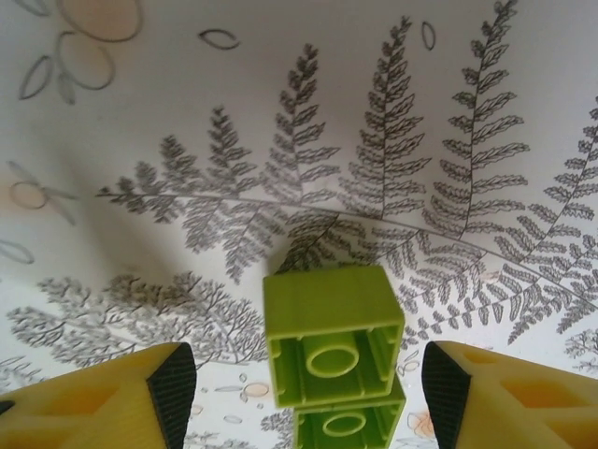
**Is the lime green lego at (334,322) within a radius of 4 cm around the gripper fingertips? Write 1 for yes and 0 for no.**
1

